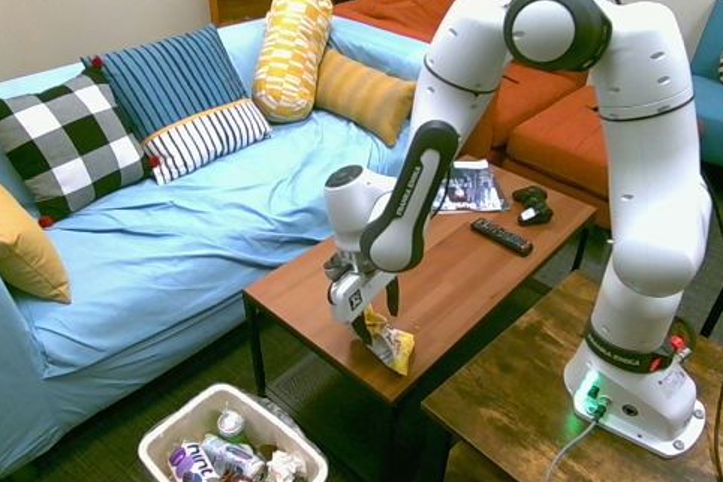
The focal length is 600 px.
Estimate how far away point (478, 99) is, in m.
0.813
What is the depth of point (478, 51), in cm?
76.9
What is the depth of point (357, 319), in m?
1.083
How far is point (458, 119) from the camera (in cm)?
81.6
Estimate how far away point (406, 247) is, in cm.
88.5
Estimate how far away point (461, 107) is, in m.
0.811
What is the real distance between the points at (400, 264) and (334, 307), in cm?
19.1
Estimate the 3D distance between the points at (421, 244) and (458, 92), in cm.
23.1
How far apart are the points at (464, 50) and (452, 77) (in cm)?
3.8
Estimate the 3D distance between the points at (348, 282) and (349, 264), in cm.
3.1
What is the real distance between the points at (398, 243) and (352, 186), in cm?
13.4
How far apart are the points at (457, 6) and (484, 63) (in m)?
0.081
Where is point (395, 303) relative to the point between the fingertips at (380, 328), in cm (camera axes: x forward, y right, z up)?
0.3, 2.9, 4.9
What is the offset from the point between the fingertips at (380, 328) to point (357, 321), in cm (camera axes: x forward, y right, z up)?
-7.7, -4.6, 2.8
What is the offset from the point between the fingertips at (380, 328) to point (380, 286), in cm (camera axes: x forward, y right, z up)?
-6.3, -0.2, 8.9
